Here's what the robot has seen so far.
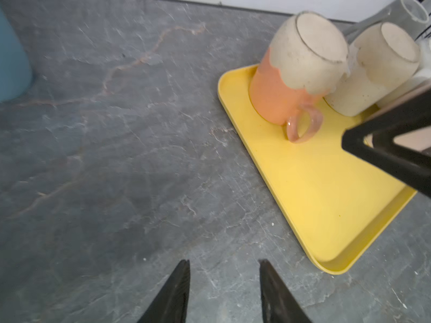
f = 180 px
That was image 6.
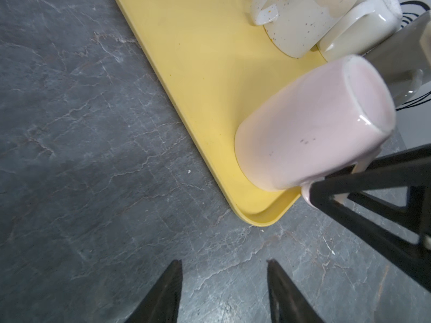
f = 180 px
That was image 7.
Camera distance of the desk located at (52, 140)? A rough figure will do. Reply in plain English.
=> Close to 0.13m.
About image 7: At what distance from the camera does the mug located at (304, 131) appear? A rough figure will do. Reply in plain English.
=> That's 0.12m.
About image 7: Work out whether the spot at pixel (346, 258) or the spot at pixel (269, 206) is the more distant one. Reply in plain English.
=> The spot at pixel (346, 258).
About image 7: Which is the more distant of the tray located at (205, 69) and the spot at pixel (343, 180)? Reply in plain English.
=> The more distant is the tray located at (205, 69).
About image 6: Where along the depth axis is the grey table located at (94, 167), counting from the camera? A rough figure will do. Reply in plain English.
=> The grey table located at (94, 167) sits about 0.19m away.
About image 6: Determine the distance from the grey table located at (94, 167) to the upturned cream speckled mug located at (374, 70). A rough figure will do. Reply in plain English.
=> That's roughly 0.35m.
